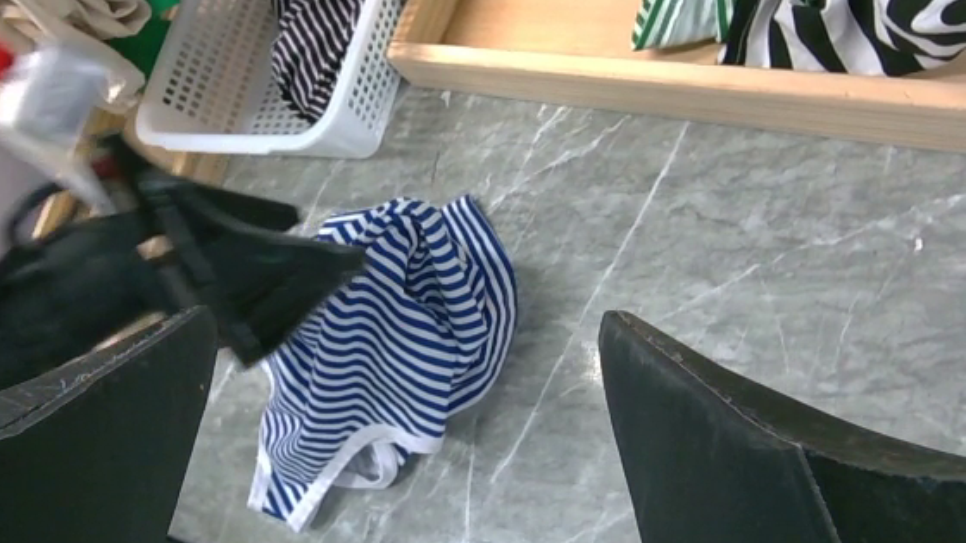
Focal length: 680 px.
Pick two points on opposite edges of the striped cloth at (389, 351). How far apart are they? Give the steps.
True span ≈ 23.0 cm
Edges: (336, 483), (449, 203)
Span in pixels = sqrt((449 - 336)^2 + (483 - 203)^2) = 302 px
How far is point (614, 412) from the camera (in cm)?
14.0
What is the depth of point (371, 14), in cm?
53.2
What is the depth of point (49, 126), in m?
0.275
